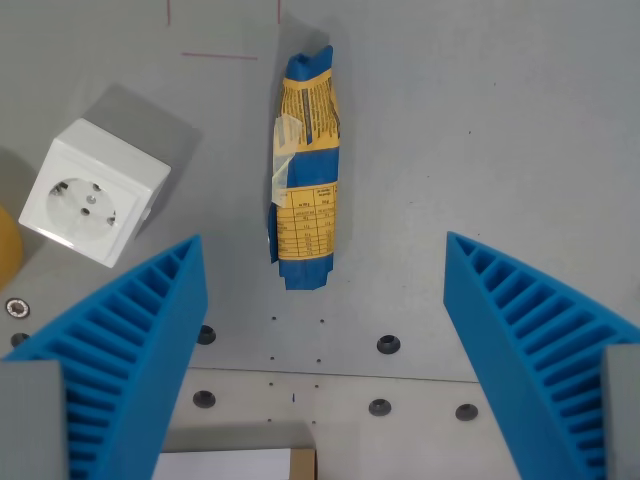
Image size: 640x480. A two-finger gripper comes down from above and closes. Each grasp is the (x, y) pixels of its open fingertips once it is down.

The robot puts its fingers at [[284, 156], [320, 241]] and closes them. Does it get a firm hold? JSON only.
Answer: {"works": false, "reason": "too_narrow"}

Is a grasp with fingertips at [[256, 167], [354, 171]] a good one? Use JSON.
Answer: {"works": true}

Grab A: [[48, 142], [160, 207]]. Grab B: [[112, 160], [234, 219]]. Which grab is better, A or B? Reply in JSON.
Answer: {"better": "A", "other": "finger_hits_object"}

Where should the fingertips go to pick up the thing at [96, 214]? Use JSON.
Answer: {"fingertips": [[34, 158], [159, 223]]}

